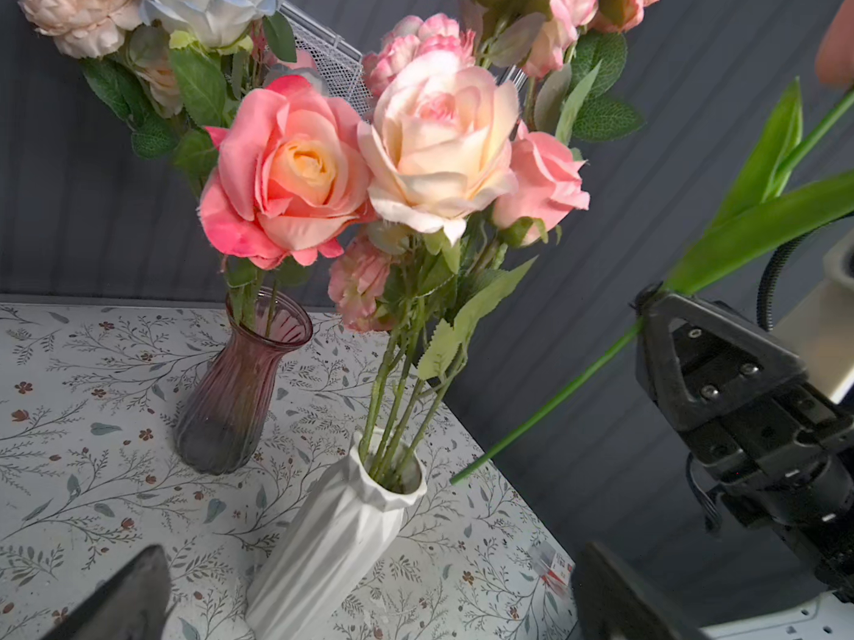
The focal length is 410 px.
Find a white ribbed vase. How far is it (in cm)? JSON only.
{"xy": [348, 520], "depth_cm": 32.1}
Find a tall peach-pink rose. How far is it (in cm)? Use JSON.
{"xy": [283, 195], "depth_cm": 18.2}
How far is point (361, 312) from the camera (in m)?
0.289
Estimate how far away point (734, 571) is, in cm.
63.0
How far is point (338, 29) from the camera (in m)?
0.609
